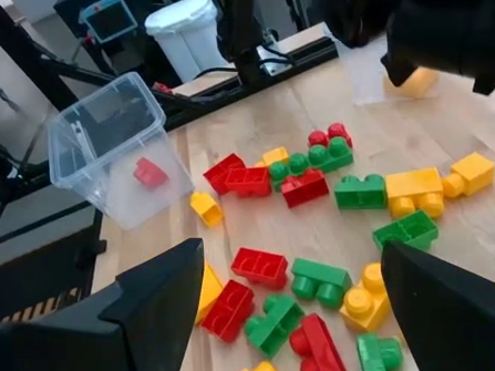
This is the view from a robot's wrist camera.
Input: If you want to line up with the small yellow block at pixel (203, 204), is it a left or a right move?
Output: left
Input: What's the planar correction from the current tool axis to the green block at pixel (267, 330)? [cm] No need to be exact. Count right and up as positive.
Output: [-1, -22]
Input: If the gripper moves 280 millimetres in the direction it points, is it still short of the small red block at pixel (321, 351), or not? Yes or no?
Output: No
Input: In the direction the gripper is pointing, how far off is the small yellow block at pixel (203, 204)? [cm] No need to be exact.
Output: 40
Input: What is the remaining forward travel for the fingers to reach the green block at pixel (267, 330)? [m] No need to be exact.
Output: 0.20
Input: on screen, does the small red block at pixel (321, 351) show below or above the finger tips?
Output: Below
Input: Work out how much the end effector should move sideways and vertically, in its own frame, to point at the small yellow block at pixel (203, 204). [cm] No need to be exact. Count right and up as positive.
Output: [-10, -16]
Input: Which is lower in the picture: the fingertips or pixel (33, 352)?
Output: Pixel (33, 352)
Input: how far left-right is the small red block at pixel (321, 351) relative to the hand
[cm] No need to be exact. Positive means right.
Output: 5
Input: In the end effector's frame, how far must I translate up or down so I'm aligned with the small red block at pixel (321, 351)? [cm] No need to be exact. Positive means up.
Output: -21
